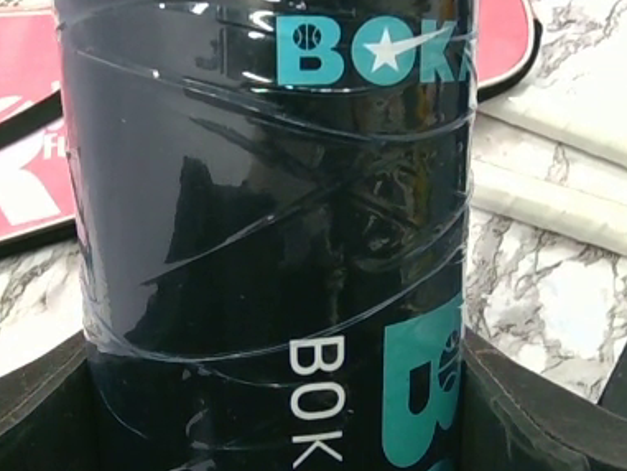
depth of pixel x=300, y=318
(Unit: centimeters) About 8.4 cm.
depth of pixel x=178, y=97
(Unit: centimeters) About 7.9 cm.
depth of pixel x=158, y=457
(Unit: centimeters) About 9.3 cm.
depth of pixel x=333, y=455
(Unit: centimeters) About 9.0 cm.
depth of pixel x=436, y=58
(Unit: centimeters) About 8.4 cm.
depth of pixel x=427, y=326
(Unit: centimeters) About 9.3 cm.
